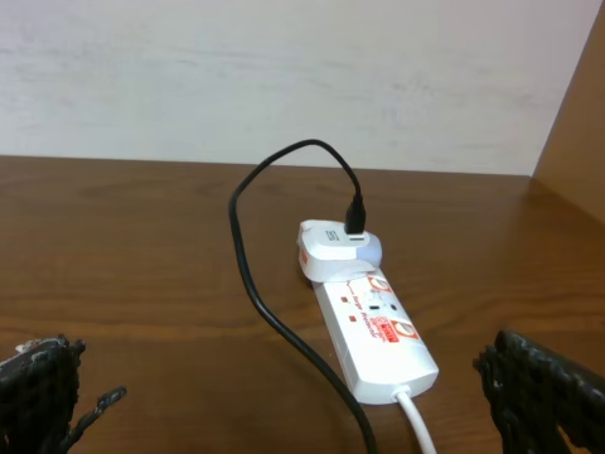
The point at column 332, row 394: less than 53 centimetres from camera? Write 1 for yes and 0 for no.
1
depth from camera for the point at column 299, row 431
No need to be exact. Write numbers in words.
twenty-six centimetres
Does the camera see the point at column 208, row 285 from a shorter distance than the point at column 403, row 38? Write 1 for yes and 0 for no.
1
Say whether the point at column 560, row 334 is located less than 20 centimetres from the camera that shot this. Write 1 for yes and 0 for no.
0
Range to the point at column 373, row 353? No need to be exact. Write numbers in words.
thirty centimetres
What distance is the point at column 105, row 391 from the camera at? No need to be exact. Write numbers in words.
twenty-six centimetres
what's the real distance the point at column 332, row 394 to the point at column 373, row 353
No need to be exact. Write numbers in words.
four centimetres
